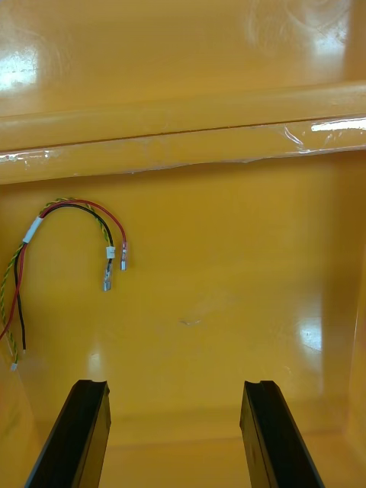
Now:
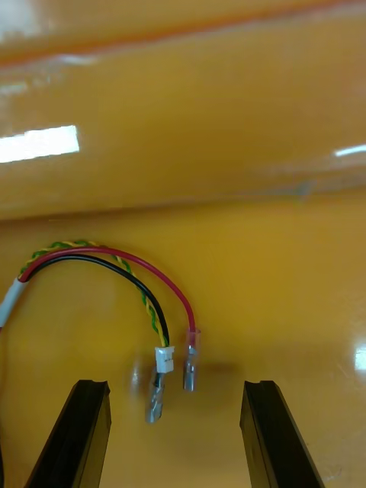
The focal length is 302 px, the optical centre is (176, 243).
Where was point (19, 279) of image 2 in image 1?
[39, 216]
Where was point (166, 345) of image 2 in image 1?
[111, 246]
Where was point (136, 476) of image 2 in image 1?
[98, 326]
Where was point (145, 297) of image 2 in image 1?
[101, 224]
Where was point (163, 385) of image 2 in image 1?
[111, 270]
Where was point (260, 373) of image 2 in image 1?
[157, 262]
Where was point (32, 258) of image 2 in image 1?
[46, 206]
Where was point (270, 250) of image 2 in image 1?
[157, 201]
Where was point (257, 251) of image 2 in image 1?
[151, 202]
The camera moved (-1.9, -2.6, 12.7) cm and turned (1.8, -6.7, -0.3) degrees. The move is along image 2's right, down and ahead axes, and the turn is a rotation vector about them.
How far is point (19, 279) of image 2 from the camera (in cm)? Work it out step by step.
Match in image 1: (39, 216)
Lens distortion: small
With the camera's turn undone = (39, 216) rotated by (-1.8, 6.7, 0.3) degrees = (80, 226)
Shift in x = 80 − 19 = 61 px
Pixels from centre = 80 − 176 = -96 px
Depth = (focal length × move right − pixels from centre × move ahead) / shift = (302 × (-1.9) − (-96) × 12.7) / 61 = (-573.8 − (-1219.2)) / 61 = 645.4 / 61 = 10.6 cm
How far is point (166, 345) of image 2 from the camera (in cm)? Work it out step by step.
Match in image 1: (111, 246)
Lens distortion: small
With the camera's turn undone = (111, 246) rotated by (-1.8, 6.7, 0.3) degrees = (147, 255)
Shift in y = 255 − 345 = -90 px
Pixels from centre = 255 − 243 = 12 px
Depth = (focal length × move down − pixels from centre × move ahead) / shift = (302 × (-2.6) − 12 × 12.7) / (-90) = (-785.2 − 152.4) / (-90) = -937.6 / (-90) = 10.4 cm
